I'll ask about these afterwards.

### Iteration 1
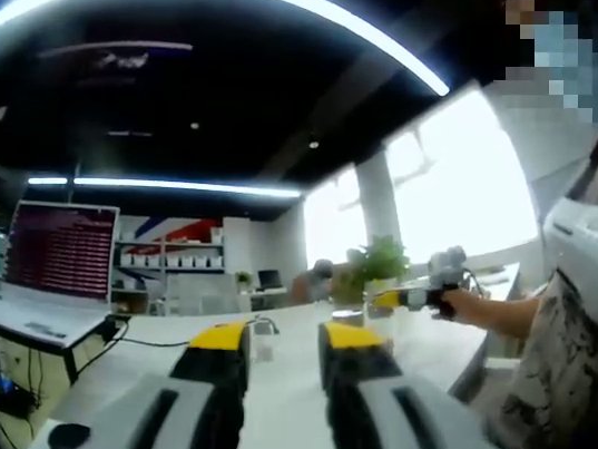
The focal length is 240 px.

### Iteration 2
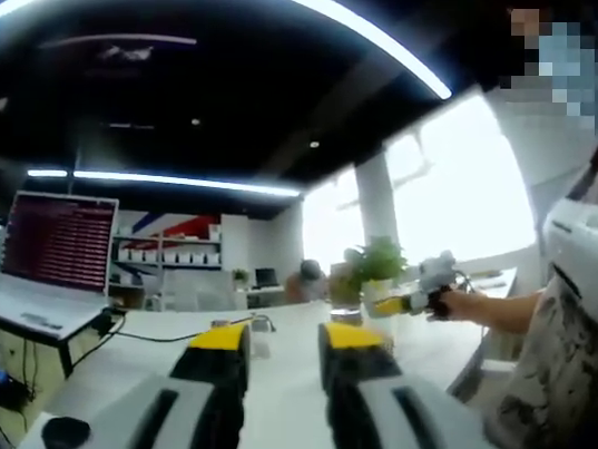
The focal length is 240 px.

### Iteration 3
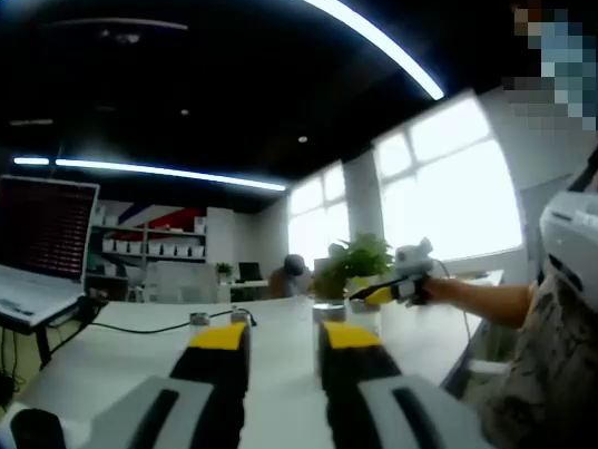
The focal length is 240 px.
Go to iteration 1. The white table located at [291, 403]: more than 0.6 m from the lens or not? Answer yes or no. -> no
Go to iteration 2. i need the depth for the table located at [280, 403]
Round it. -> 0.3 m
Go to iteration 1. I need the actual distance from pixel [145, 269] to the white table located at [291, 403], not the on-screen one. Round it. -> 5.3 m
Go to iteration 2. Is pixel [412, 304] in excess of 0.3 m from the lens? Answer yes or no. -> yes
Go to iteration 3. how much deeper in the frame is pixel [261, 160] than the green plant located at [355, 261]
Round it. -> 2.9 m
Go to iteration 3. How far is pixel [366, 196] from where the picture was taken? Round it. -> 3.2 m
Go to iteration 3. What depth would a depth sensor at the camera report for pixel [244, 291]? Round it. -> 3.3 m
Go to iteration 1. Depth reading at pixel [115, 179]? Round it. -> 2.9 m
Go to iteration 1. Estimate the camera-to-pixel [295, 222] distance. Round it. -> 5.3 m
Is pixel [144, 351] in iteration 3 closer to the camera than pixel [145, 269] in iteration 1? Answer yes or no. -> yes
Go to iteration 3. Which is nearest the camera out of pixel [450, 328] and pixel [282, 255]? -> pixel [450, 328]
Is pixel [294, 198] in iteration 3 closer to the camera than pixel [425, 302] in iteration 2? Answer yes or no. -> no
